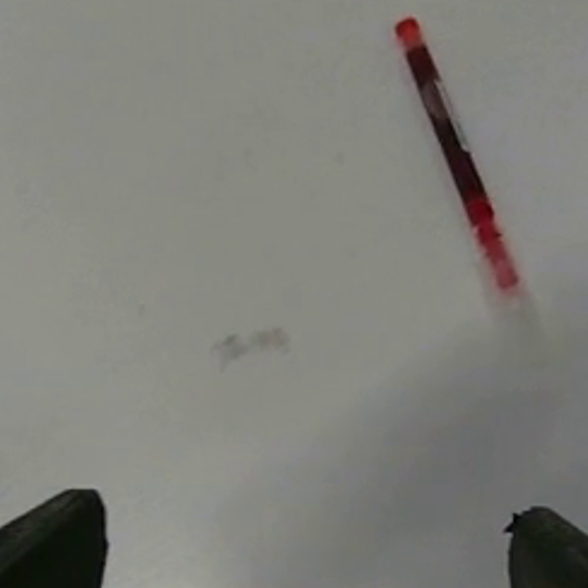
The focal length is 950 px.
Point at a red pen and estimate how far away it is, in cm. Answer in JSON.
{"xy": [454, 148], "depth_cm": 35.5}
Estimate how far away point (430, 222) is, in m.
0.35
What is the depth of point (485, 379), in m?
0.34
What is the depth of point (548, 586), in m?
0.12
